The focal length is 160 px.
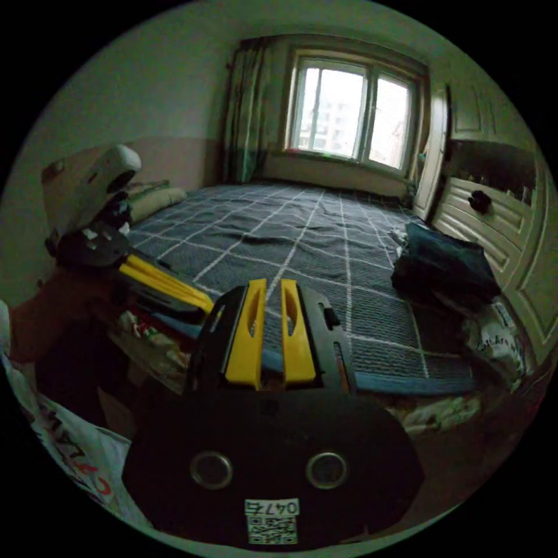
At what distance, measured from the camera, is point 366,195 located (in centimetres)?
259.2

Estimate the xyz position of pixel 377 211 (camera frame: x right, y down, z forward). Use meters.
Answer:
(1.349, -0.995, 1.901)

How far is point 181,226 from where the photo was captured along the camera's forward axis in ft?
3.313

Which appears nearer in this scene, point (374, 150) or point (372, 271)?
point (372, 271)

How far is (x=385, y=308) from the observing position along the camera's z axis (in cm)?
58.4

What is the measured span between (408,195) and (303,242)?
3.011 m

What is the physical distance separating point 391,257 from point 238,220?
3.644 feet

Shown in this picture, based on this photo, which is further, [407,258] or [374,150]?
[374,150]

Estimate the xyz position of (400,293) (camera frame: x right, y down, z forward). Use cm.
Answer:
(58.5, 4.5, 67.0)

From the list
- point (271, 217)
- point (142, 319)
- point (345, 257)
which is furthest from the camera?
point (271, 217)

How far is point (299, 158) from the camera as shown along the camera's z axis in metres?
2.591

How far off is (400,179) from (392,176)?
18.3 centimetres

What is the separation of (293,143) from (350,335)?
12.058 feet

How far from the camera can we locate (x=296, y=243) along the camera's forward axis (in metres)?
0.938

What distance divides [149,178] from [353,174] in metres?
3.382

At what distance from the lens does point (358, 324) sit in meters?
0.519

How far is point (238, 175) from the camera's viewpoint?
99.92 inches

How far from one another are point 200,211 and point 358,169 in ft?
9.611

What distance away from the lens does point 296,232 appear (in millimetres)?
1063

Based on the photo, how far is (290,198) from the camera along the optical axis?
1.872 meters

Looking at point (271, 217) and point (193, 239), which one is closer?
point (193, 239)

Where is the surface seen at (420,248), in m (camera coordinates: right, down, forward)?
(0.658, -0.165, 0.587)

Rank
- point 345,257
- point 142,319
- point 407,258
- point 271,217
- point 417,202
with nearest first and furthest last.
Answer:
point 142,319 → point 407,258 → point 345,257 → point 271,217 → point 417,202
